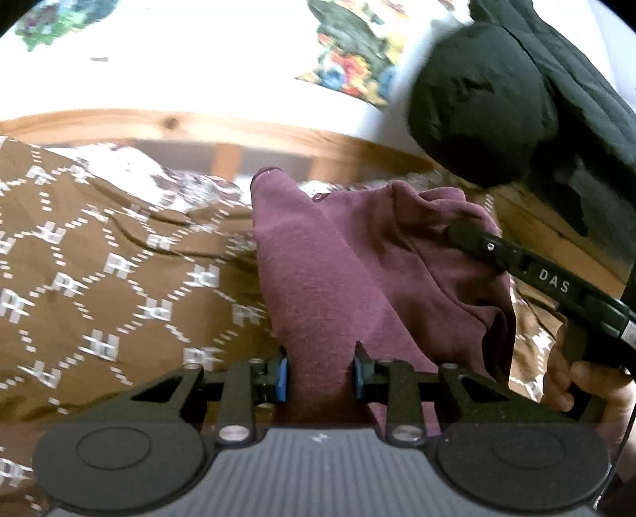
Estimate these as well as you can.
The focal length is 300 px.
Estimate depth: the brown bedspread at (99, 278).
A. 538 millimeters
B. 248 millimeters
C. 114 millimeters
B.
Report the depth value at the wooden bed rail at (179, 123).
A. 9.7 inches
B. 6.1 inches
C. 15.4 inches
C.
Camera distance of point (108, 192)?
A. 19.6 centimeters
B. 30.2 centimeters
B.
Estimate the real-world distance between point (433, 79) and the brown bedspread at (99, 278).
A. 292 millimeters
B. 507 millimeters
B.
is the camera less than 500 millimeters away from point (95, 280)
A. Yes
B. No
A.
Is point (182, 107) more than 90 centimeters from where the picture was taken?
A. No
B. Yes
A.
